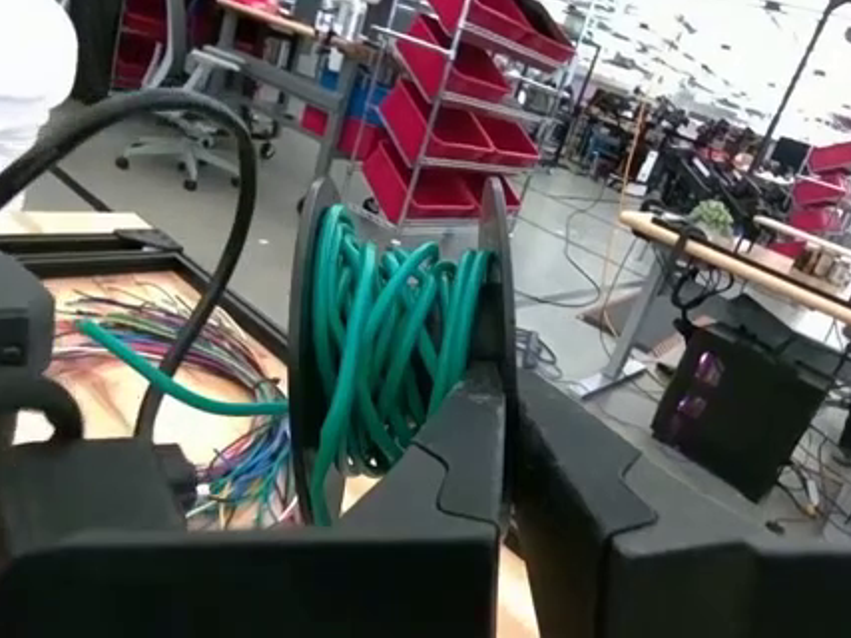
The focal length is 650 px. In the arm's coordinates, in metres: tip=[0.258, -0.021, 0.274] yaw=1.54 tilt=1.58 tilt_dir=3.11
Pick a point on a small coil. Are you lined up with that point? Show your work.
Small coil: pixel (387, 343)
Where the gripper would land if it went straight down: (507, 392)
Gap right in the image ~ -0.022 m
Gap up in the image ~ 0.002 m
Image right, in the arm's axes = (cos(yaw), sin(yaw)) = (cos(1.54), sin(1.54)) = (0.031, 1.000)
Image up, in the arm's axes = (-sin(yaw), cos(yaw)) = (-1.000, 0.031)
Move = gap right * image right + gap up * image up = -0.022 * (0.031, 1.000) + 0.002 * (-1.000, 0.031) = (-0.003, -0.022) m
New position = tip + move = (0.258, -0.021) + (-0.003, -0.022) = (0.255, -0.043) m
Length of the move = sqrt((-0.003)**2 + (-0.022)**2) = 0.022 m
Lined up (within 0.02 m)? 0.022 >= 0.02, so no
